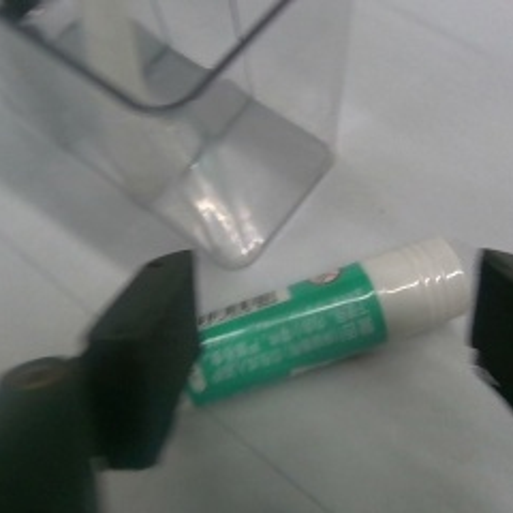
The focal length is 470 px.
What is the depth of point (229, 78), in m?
0.08
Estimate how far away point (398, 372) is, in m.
0.14
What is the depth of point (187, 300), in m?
0.09
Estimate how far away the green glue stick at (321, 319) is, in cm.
13.6
